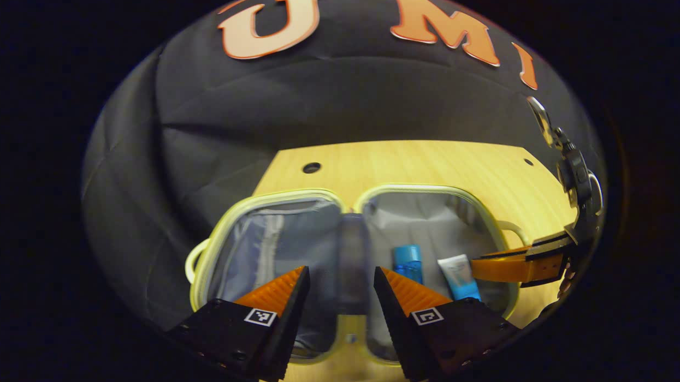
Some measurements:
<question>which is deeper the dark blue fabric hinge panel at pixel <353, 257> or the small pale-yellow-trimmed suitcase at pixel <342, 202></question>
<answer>the small pale-yellow-trimmed suitcase</answer>
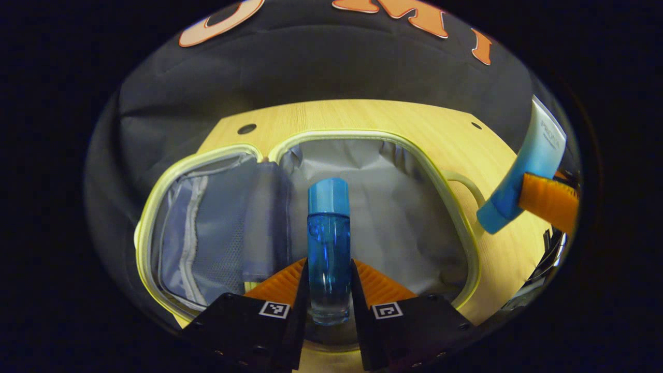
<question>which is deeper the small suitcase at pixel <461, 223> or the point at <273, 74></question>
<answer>the point at <273, 74></answer>
